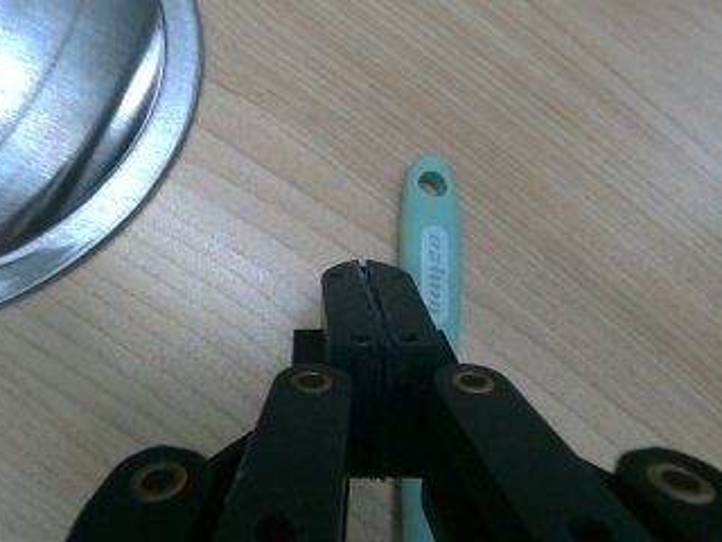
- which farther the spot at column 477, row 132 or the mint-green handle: The spot at column 477, row 132
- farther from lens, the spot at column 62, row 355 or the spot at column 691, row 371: The spot at column 691, row 371
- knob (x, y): Not visible
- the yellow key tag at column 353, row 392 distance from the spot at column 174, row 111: Not in view
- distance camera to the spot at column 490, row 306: 5.1 inches
